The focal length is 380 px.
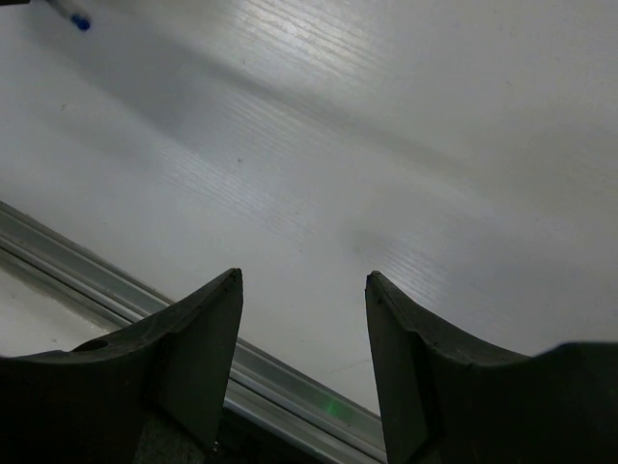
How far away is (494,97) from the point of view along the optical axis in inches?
8.24

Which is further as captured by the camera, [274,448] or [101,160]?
[274,448]

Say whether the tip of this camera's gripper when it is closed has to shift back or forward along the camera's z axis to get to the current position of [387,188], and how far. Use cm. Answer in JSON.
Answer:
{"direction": "forward", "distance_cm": 9.1}

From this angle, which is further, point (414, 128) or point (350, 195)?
point (350, 195)

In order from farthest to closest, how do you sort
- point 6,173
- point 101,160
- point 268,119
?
point 6,173, point 101,160, point 268,119

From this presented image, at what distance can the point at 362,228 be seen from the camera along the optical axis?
0.253 m

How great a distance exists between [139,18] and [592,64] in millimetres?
268

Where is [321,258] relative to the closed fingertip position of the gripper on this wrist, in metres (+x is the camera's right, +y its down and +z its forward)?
(0.008, 0.002, 0.119)

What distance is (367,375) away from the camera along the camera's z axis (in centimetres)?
29.1

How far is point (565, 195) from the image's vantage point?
0.216 m

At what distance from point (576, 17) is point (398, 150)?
0.109m

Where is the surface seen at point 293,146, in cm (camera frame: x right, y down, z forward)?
(-1.6, -5.4, 24.7)

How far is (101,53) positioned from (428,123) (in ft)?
0.738

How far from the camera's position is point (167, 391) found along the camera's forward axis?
7.7 cm

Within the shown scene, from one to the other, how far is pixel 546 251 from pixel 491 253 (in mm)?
31

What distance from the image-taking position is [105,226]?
0.307 meters

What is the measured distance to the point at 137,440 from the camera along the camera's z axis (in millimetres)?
68

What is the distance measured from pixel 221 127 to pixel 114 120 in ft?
0.282

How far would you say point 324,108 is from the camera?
9.21 inches

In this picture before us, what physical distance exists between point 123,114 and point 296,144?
0.432 feet

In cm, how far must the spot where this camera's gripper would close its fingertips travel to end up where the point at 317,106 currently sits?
12.8

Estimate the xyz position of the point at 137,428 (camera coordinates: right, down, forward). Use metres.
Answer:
(-0.032, 0.035, 0.066)

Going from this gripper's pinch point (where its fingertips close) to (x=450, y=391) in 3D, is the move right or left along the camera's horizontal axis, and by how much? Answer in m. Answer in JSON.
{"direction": "right", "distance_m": 0.025}

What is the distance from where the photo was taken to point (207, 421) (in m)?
0.104

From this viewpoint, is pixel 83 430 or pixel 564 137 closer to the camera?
pixel 83 430

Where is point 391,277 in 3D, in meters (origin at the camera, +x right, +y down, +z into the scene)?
(0.051, 0.033, 0.260)

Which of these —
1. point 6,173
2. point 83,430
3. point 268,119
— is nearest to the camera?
point 83,430
